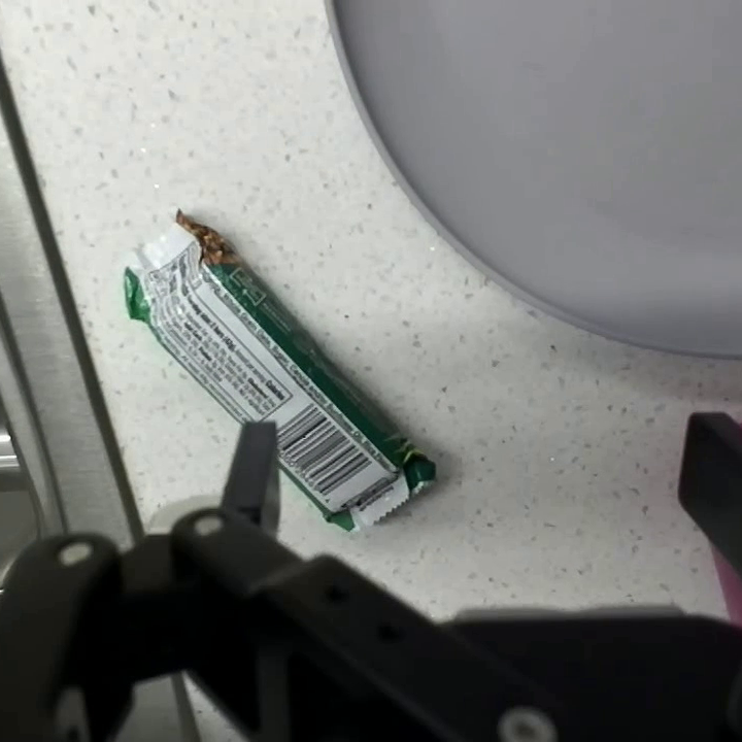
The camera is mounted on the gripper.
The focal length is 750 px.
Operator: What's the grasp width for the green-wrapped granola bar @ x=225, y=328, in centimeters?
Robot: 4.0 centimeters.
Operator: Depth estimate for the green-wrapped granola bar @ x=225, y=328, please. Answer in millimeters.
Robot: 260 millimeters.
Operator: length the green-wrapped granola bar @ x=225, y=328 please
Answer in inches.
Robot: 5.3 inches.
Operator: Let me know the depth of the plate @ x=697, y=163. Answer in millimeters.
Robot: 235 millimeters.
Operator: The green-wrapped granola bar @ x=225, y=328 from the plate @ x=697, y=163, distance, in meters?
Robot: 0.161 meters.
